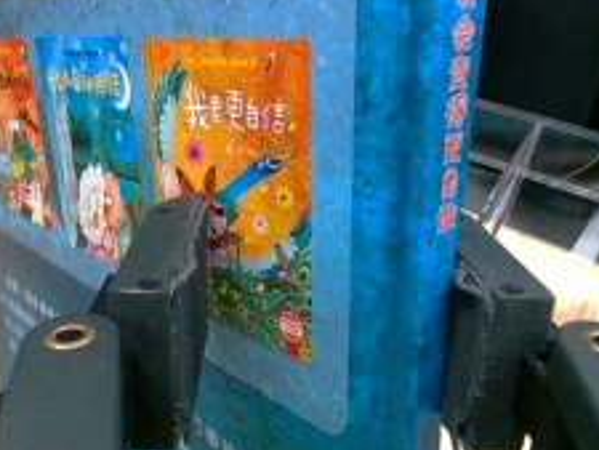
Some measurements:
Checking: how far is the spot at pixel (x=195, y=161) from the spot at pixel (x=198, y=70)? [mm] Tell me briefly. From the spot at pixel (x=195, y=161) to the spot at pixel (x=198, y=70) it is 17 mm.
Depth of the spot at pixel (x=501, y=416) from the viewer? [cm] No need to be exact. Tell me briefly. The spot at pixel (x=501, y=416) lies at roughly 8 cm from the camera.
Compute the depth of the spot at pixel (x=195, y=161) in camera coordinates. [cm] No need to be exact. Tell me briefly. In this image, the depth of the spot at pixel (x=195, y=161) is roughly 11 cm.
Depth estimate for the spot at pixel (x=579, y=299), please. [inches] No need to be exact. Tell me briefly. In camera coordinates, the spot at pixel (x=579, y=299) has a depth of 18 in.
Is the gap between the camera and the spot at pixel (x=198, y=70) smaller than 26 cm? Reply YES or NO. YES.
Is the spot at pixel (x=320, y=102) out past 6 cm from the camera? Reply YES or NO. YES.
